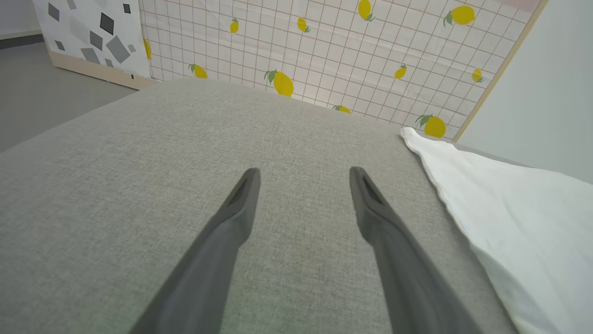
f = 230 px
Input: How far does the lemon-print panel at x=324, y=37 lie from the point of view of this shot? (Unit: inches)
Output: 29.0 in
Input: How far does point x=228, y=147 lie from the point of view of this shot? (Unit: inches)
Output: 8.6 in
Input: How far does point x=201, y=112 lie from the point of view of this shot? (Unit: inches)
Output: 10.5 in
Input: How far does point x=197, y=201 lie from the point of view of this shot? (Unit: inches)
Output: 6.3 in
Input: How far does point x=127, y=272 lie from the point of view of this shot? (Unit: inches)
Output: 4.7 in
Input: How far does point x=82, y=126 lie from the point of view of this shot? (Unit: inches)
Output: 8.5 in
